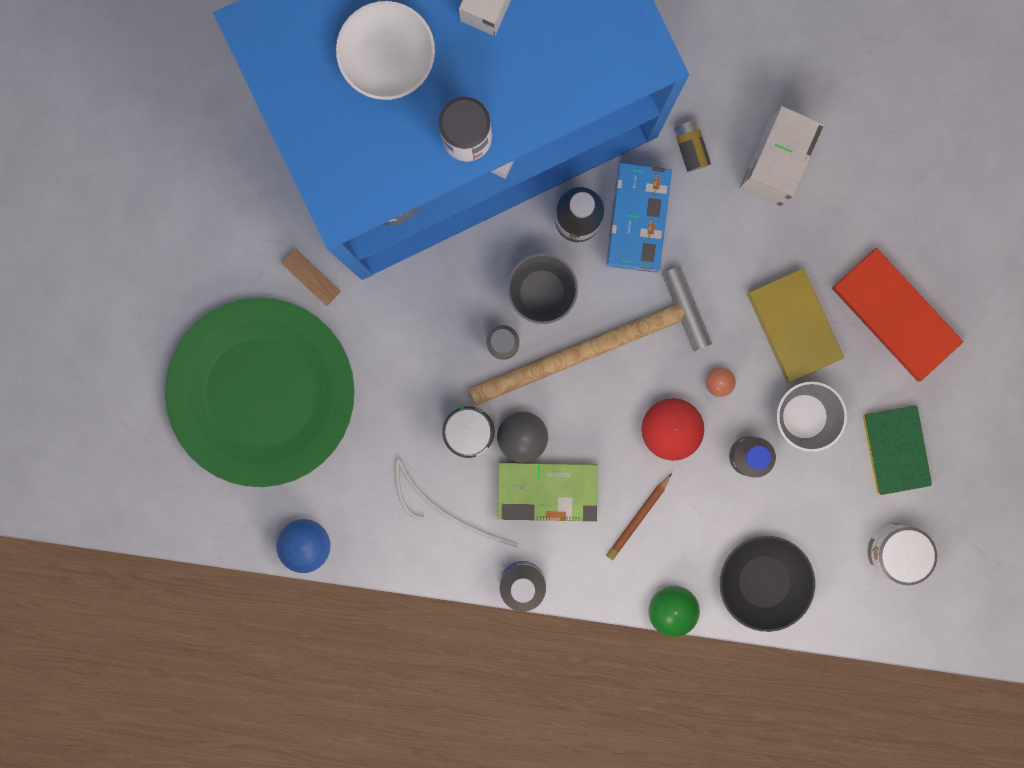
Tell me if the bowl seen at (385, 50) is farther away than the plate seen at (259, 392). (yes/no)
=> no
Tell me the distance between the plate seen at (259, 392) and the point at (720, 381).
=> about 2 ft
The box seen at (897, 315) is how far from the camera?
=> about 11 ft
